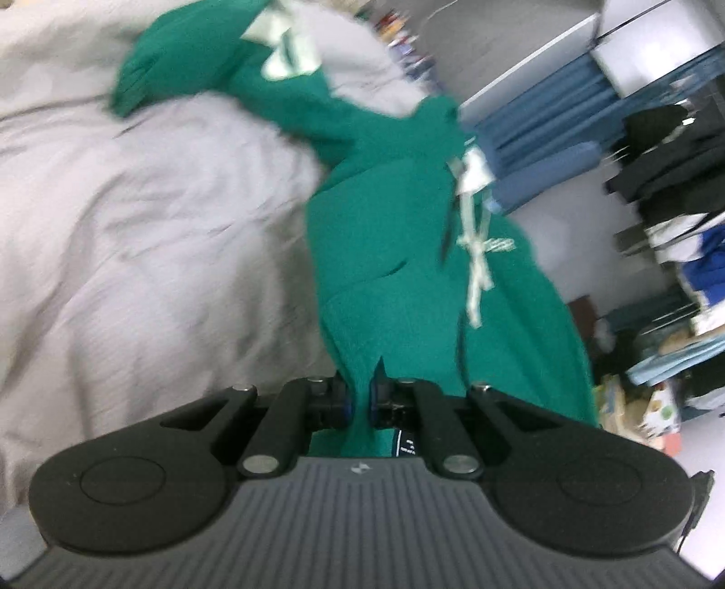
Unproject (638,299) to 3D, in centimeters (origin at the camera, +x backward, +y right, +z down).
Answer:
(-195.8, 209.6, 11.1)

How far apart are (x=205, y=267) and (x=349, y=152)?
228mm

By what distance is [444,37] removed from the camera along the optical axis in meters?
1.151

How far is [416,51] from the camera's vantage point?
4.052 ft

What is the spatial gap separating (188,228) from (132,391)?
0.150m

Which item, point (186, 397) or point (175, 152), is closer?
point (186, 397)

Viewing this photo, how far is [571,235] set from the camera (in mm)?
2121

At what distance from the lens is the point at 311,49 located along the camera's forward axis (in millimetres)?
402

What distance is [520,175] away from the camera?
4.747 feet

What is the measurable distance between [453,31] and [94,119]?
1.437 m

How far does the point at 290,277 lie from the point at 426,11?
1434mm

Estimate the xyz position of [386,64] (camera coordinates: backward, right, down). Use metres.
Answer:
(-0.613, 0.049, -0.469)

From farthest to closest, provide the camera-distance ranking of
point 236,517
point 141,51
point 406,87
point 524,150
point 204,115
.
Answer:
point 524,150, point 406,87, point 204,115, point 141,51, point 236,517

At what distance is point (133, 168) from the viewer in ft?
0.775

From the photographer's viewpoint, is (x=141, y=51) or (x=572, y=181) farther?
(x=572, y=181)

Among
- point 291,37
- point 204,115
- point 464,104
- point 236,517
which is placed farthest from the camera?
point 464,104

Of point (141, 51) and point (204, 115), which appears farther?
point (204, 115)

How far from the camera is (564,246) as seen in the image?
86.50 inches

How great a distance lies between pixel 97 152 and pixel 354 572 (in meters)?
0.343

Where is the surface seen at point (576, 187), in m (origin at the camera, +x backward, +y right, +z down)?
(-1.945, 1.470, -0.675)

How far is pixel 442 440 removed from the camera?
6.9cm

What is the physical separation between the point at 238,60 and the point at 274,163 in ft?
0.477

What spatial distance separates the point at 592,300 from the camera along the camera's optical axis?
2.236 metres
